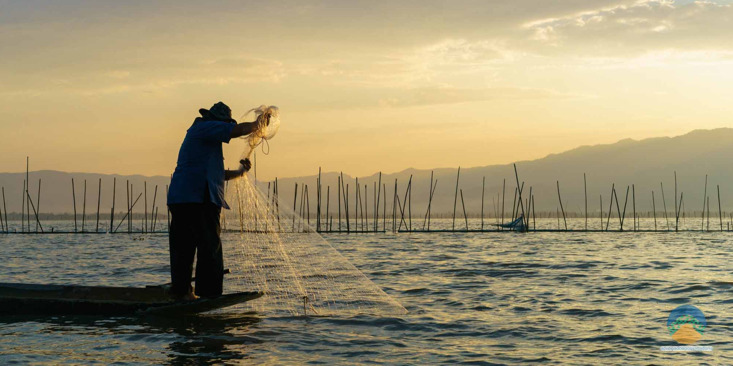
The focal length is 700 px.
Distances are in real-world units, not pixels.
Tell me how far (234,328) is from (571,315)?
14.7ft

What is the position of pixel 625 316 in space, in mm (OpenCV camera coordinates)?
(3427, 1774, 9250)

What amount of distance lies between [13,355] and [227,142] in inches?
117

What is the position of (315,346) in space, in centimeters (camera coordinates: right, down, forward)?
(-53, 170, 725)

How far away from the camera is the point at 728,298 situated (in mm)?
11078

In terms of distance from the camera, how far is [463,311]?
9.84 m

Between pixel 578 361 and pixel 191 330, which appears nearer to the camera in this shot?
pixel 578 361

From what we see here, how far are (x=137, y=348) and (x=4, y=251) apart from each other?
24134 mm

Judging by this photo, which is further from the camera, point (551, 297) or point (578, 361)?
point (551, 297)

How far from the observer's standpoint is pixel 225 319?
8.72m

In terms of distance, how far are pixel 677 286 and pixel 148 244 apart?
27.8 metres

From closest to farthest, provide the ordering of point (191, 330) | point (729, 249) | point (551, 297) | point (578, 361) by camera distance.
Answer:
point (578, 361)
point (191, 330)
point (551, 297)
point (729, 249)

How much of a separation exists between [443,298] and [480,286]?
205cm

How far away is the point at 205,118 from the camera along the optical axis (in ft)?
26.3

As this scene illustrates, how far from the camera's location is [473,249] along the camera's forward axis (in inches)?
1124

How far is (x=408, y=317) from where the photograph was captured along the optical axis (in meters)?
9.13

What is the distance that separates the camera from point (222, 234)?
1146 cm

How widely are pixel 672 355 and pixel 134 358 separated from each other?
5200mm

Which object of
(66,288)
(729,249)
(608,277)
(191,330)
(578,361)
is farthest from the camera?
(729,249)

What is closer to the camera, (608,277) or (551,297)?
(551,297)

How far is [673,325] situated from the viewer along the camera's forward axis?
8602mm

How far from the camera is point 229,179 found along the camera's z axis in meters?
8.53

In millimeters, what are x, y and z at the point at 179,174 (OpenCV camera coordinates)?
(-2097, -97, 7855)
